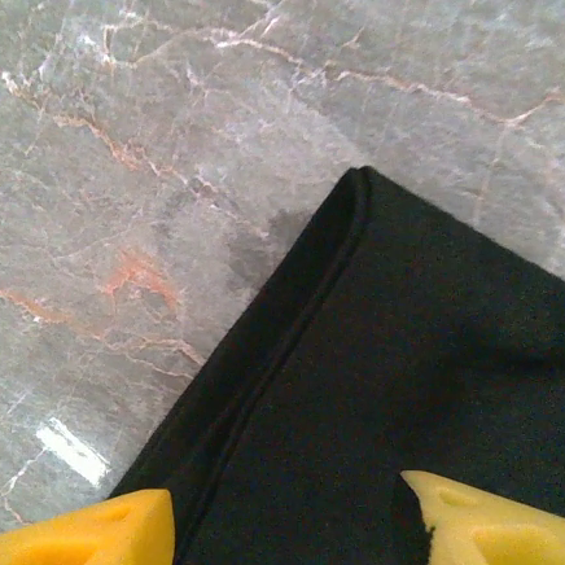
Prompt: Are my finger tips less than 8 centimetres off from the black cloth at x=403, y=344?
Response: Yep.

